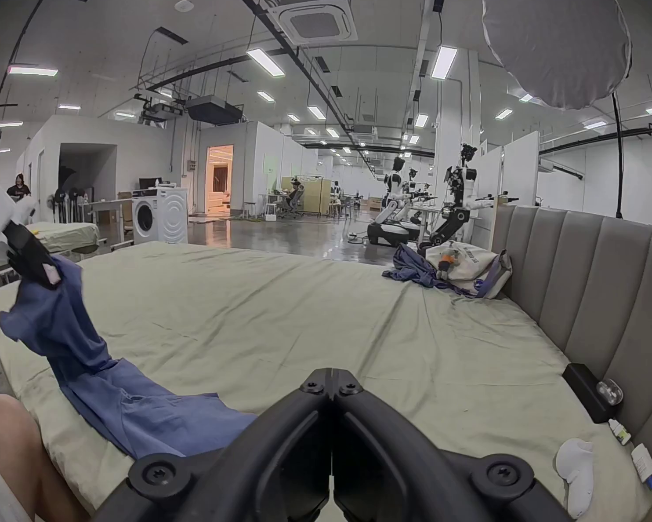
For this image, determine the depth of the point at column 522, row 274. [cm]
Looks like 67.4 centimeters.

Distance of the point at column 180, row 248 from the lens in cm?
Somewhere near 121.6 centimeters.

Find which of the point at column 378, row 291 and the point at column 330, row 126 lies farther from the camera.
The more distant is the point at column 330, row 126.

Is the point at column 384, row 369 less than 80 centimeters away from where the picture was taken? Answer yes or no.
Yes.

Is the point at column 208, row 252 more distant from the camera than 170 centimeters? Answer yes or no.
No.

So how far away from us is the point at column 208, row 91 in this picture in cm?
Depth: 599.3 centimeters.

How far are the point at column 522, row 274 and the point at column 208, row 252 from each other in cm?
approx 134.5 centimeters

